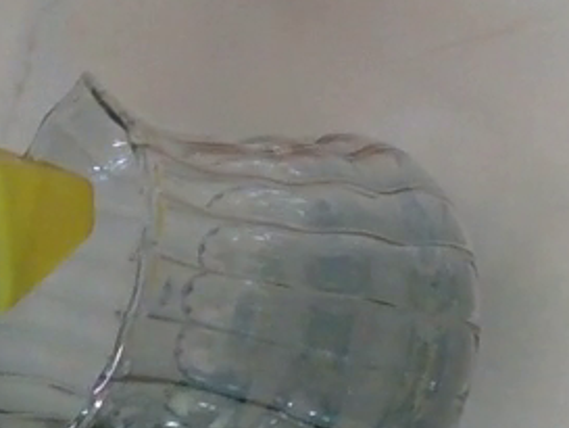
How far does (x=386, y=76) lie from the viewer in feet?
0.903

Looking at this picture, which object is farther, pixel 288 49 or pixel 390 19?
pixel 288 49

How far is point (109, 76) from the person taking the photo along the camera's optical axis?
15.40 inches

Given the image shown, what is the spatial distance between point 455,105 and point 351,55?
51 mm

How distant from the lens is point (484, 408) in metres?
0.227

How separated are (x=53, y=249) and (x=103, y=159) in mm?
25

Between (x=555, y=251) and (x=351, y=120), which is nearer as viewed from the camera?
(x=555, y=251)

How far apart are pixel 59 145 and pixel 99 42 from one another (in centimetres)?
22.3

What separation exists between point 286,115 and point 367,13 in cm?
4.8

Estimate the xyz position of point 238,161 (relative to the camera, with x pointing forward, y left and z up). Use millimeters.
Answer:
(181, 10, 11)

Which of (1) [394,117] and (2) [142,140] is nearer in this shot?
(2) [142,140]

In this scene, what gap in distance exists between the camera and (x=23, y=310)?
18.7 centimetres

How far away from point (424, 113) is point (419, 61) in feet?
0.061

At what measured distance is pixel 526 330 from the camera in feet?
0.731

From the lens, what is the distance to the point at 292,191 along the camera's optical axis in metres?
0.176

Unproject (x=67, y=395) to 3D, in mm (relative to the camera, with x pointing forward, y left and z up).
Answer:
(173, 44, -37)

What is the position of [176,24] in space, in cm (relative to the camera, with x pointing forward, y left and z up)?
(36.4, 4.7, 8.3)

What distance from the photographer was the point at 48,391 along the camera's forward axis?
175 mm

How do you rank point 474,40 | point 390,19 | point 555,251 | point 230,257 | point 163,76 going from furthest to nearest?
point 163,76 → point 390,19 → point 474,40 → point 555,251 → point 230,257

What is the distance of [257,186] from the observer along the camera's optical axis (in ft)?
0.577

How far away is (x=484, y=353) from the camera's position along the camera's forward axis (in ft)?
0.756

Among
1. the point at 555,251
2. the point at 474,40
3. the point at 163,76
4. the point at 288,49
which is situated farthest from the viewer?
the point at 163,76

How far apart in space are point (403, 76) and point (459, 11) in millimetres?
28
